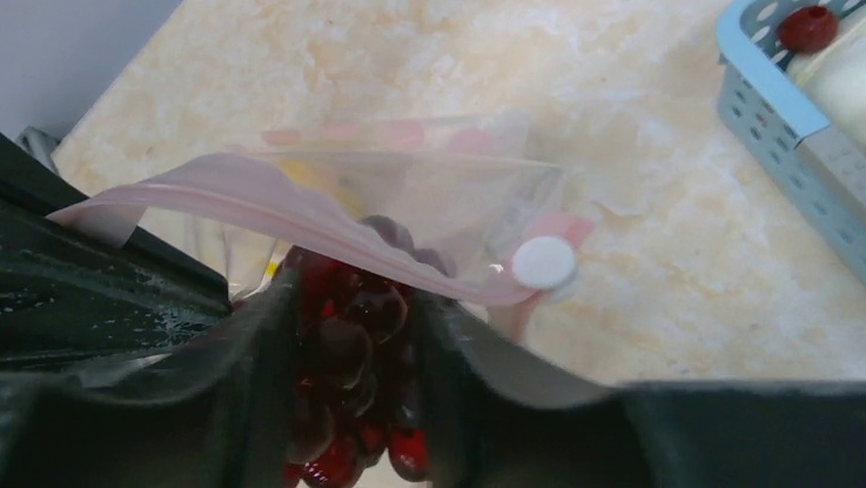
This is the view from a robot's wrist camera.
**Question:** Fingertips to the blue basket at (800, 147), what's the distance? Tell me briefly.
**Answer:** 0.18 m away.

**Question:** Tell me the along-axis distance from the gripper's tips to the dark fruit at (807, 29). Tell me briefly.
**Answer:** Something like 0.12 m.

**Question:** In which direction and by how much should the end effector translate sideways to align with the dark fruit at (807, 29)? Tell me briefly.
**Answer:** Around 0.19 m right.

